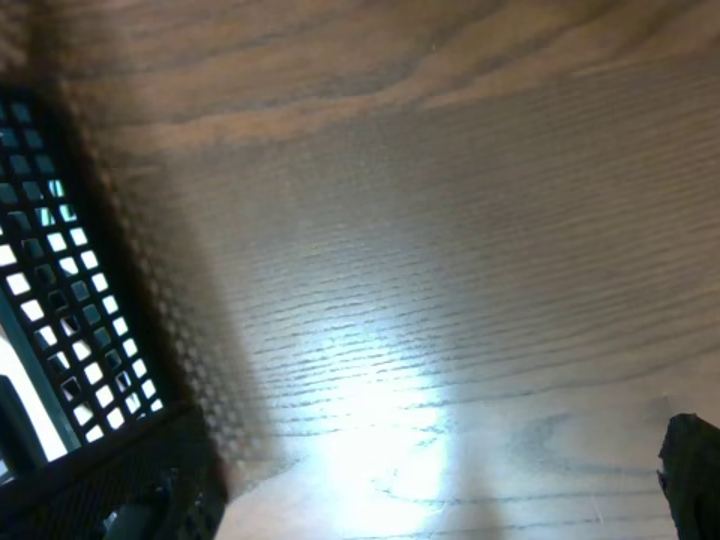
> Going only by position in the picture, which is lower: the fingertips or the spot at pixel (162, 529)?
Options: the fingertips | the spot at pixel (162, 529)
the spot at pixel (162, 529)
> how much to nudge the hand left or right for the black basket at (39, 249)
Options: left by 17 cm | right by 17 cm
left by 17 cm
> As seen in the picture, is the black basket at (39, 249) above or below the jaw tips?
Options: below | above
above
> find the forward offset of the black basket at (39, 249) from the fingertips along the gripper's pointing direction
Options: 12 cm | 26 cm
12 cm
